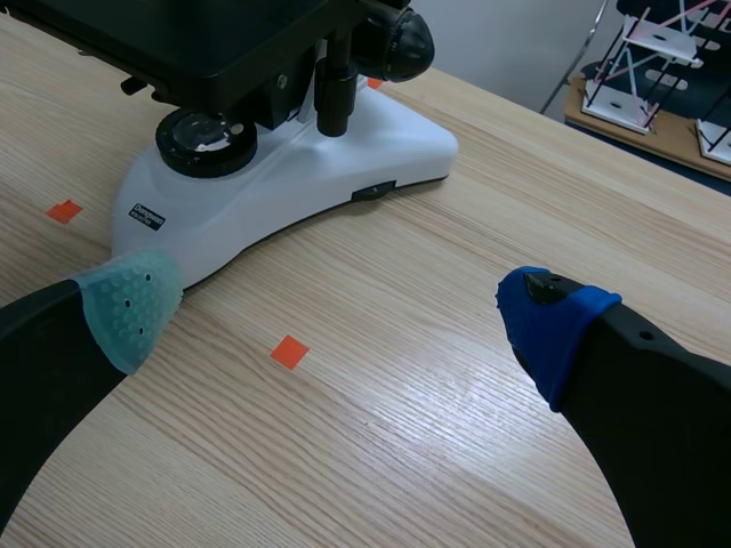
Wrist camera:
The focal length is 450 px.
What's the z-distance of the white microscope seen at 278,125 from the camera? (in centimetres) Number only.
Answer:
30.9
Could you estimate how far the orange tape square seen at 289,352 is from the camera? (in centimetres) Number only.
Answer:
30.9
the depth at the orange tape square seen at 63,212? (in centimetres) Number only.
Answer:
34.7
